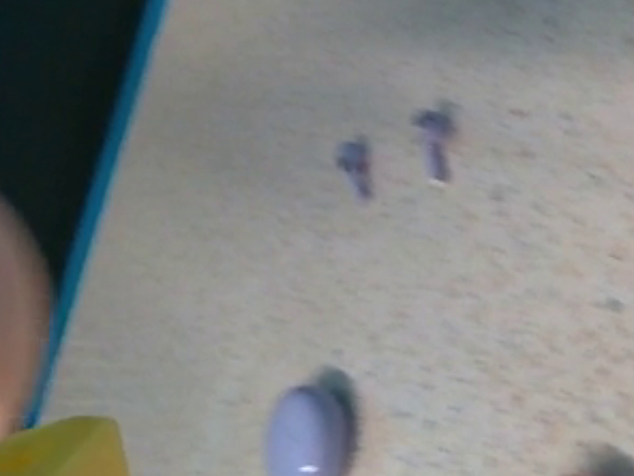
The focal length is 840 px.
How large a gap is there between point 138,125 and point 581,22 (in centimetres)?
46.3

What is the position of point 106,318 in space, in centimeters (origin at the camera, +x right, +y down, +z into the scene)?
(-15.7, 5.9, 65.7)

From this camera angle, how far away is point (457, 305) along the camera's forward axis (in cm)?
33.4

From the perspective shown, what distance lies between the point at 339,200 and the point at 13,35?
1.435 feet

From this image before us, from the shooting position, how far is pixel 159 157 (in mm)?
639

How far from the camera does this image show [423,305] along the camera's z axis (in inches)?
13.84

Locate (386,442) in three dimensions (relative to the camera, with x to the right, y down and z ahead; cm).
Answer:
(2.9, 8.3, 35.5)

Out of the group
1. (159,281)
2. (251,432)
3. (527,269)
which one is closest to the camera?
(527,269)

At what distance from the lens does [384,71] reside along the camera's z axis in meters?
0.411

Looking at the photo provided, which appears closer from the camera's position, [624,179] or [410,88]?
[624,179]

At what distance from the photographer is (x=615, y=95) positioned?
0.938 feet

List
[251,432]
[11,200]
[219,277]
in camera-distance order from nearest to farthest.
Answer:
[251,432] < [219,277] < [11,200]

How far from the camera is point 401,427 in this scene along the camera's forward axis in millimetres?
349

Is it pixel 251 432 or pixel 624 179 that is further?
pixel 251 432

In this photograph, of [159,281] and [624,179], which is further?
[159,281]

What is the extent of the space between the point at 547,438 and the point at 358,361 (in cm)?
11.4

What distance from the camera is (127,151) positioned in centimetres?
70.2

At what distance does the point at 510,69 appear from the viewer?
0.334 meters

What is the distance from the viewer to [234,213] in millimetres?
515

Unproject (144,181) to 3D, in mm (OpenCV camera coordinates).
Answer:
(-130, -44, 653)

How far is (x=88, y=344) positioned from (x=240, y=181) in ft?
0.769

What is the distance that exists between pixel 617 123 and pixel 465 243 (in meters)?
0.082

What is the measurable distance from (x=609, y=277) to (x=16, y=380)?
209 mm
